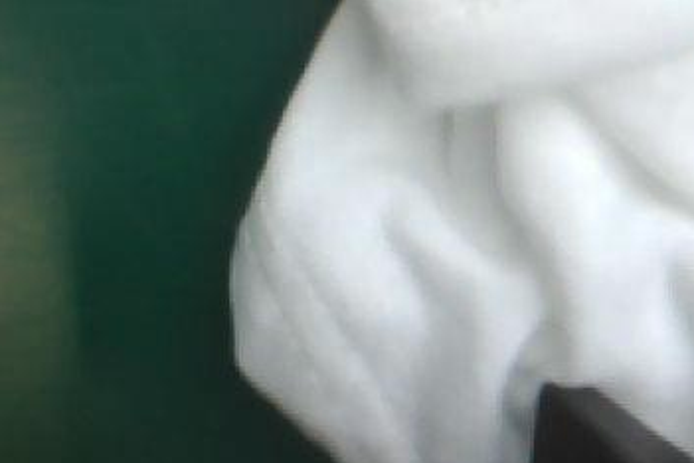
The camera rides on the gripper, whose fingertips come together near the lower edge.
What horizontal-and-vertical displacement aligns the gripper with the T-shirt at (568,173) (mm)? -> Right 36 mm, up 35 mm
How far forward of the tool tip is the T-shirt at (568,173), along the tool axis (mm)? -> Approximately 6 mm
